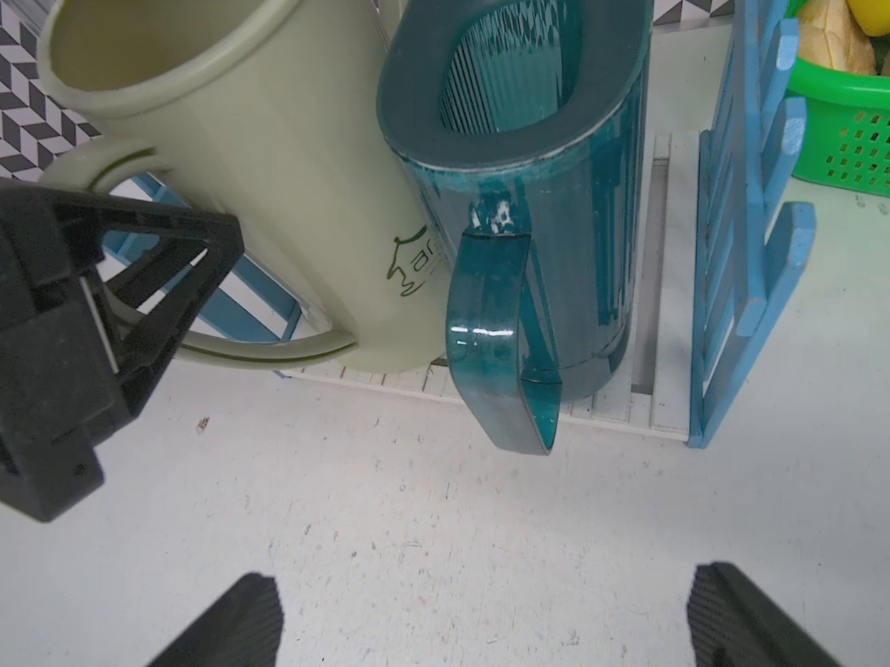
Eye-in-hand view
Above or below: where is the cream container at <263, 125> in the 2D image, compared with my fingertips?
above
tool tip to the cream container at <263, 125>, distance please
14.4 cm
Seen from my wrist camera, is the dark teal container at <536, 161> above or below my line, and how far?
6.2 cm up
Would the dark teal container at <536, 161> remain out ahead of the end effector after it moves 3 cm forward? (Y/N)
Y
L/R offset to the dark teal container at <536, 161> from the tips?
2.2 cm right
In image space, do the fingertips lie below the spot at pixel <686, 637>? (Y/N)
N
